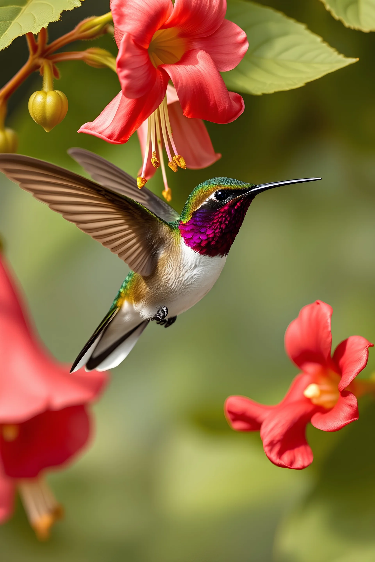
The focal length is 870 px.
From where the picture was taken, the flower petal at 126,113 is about 0.215 metres away.
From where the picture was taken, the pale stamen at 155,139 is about 0.245 metres away.
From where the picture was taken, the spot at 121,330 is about 0.255 metres away.
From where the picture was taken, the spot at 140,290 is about 0.245 metres away.
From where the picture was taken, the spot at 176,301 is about 0.238 metres away.
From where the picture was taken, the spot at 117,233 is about 0.229 metres away.
